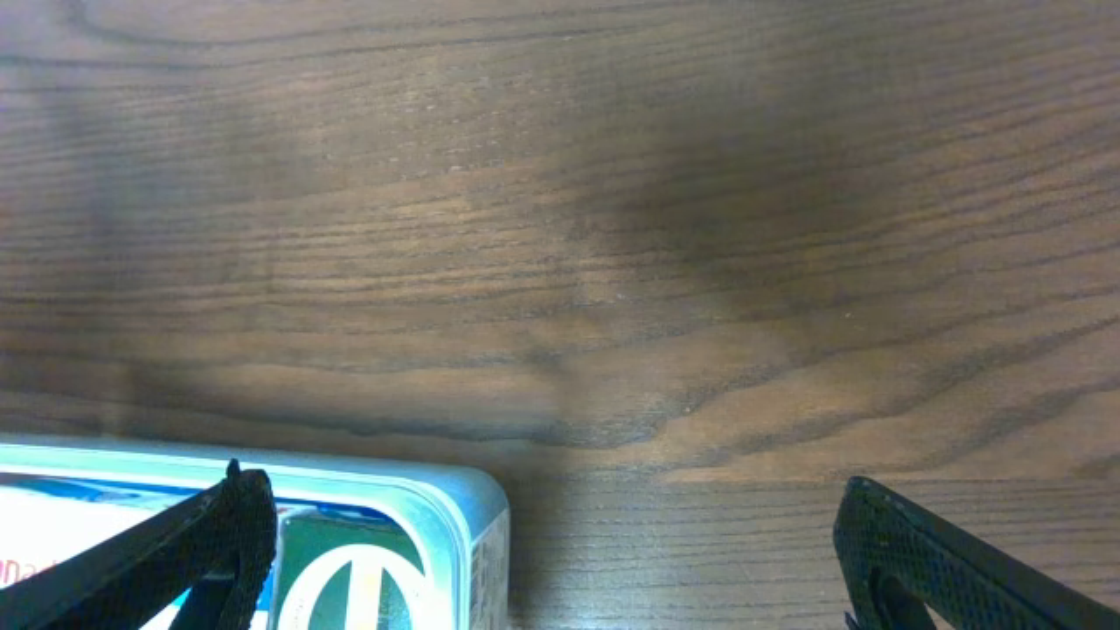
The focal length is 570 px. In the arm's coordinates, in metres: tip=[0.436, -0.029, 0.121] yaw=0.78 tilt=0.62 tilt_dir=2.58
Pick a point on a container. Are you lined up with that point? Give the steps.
Container: pixel (429, 525)
Spot straight below the gripper: (611, 459)
Gap right in the image ~ -0.047 m
Gap up in the image ~ -0.015 m
Image right, in the arm's axes = (cos(yaw), sin(yaw)) = (cos(0.78), sin(0.78)) = (0.711, 0.703)
Image up, in the arm's axes = (-sin(yaw), cos(yaw)) = (-0.703, 0.711)
Move = gap right * image right + gap up * image up = -0.047 * (0.711, 0.703) + (-0.015) * (-0.703, 0.711) = (-0.023, -0.044) m
Target = tip + move = (0.436, -0.029) + (-0.023, -0.044) = (0.413, -0.073) m
Length of the move = sqrt((-0.023)**2 + (-0.044)**2) = 0.050 m
Lined up (within 0.02 m)? 0.050 >= 0.02, so no
